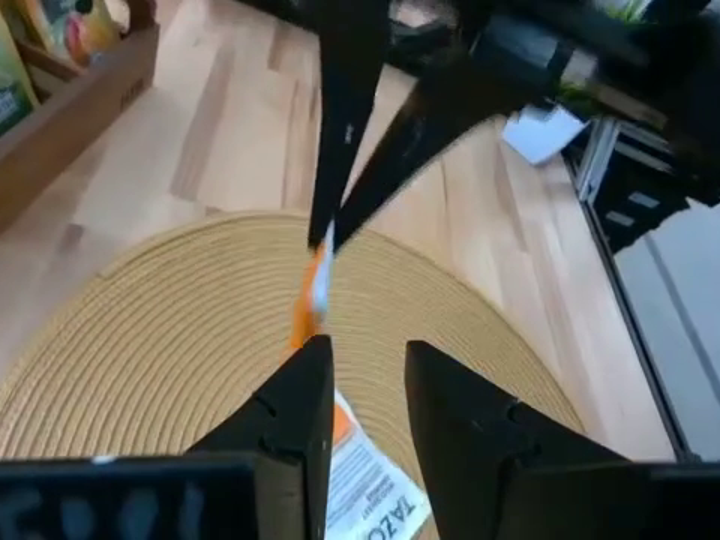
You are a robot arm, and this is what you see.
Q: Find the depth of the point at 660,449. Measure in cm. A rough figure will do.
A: 37
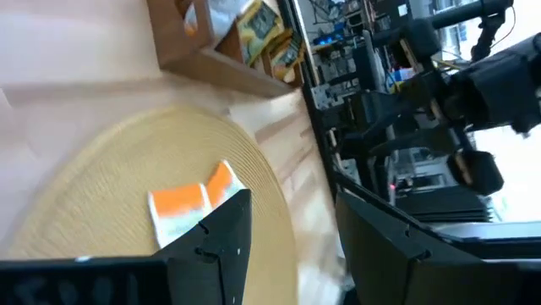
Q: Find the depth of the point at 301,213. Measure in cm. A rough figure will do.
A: 50
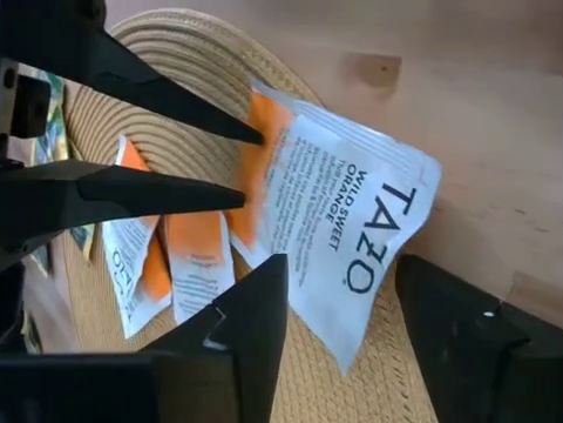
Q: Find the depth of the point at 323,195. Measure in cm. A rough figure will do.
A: 11
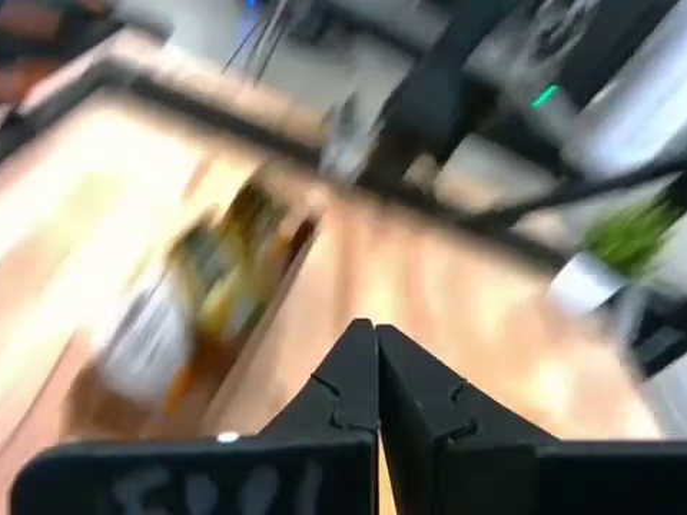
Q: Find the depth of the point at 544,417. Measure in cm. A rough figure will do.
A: 45
